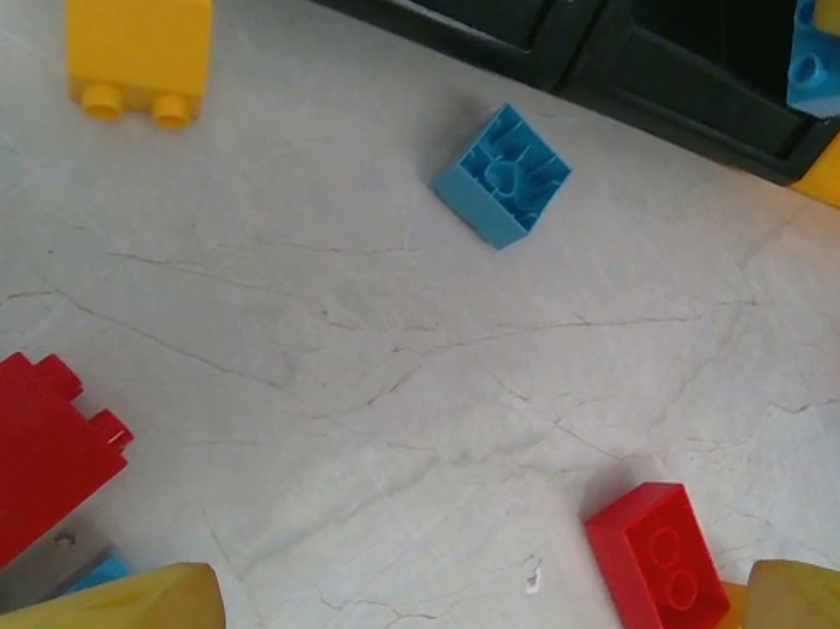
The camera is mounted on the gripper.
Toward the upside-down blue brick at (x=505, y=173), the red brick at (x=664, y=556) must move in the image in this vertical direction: up.
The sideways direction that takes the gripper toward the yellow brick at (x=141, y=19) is left.
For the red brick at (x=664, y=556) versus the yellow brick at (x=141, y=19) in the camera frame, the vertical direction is down.
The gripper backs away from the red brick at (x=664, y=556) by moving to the left.
